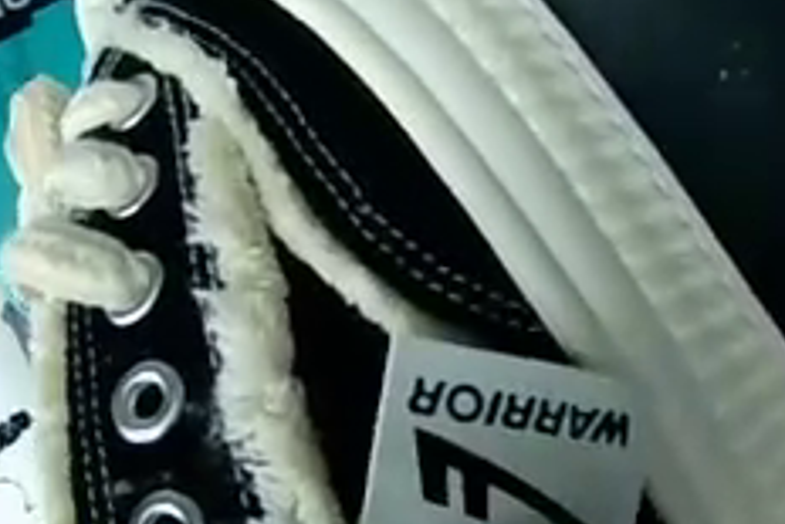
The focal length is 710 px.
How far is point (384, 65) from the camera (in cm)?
9.8
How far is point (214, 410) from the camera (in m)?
0.096
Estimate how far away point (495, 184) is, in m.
0.096
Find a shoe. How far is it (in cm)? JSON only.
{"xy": [340, 143], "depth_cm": 10.2}
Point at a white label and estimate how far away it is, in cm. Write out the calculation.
Location: (505, 474)
Edge pixels: (371, 479), (635, 523)
Size in the image = sqrt((635 - 371)**2 + (523 - 479)**2) = 268 px
Actual size ~ 3.5 cm
Distance = focal length * actual size / size in the image = 710 * 3.5 / 268 = 9.3 cm
